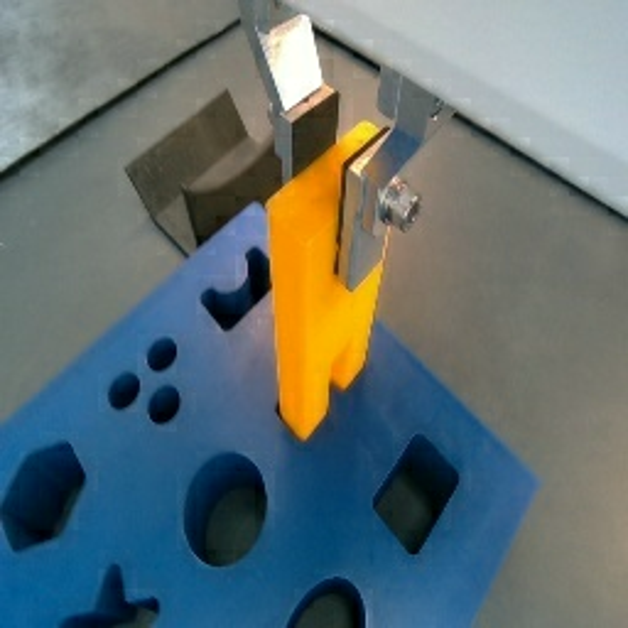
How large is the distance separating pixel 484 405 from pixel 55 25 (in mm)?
487

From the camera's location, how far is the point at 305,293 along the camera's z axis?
13.3 cm

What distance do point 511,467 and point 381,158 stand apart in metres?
0.16

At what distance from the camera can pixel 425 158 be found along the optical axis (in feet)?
1.27

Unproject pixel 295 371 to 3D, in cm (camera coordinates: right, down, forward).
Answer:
(-0.5, 1.8, 17.1)

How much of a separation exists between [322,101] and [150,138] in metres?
0.34

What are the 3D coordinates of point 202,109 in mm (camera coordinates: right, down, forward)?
(-99, -148, 363)

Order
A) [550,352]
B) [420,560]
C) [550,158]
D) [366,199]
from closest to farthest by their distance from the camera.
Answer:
[550,158], [366,199], [420,560], [550,352]

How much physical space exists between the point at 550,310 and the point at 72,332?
38.2cm

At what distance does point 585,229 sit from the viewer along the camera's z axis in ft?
1.13

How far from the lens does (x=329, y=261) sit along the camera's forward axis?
0.443 feet

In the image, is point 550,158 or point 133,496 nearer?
point 550,158

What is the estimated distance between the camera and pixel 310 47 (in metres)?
0.12

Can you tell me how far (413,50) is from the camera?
0.236 ft

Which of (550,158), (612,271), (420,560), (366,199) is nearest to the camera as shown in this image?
(550,158)

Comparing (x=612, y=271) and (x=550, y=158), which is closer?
(x=550, y=158)

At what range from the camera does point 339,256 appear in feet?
0.43

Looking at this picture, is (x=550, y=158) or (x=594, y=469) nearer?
(x=550, y=158)

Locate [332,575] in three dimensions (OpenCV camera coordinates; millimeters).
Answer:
(12, 93, 182)

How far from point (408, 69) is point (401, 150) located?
0.03m

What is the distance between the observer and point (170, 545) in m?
0.19

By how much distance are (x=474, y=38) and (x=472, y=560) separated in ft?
0.59

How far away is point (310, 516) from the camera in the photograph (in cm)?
19.3
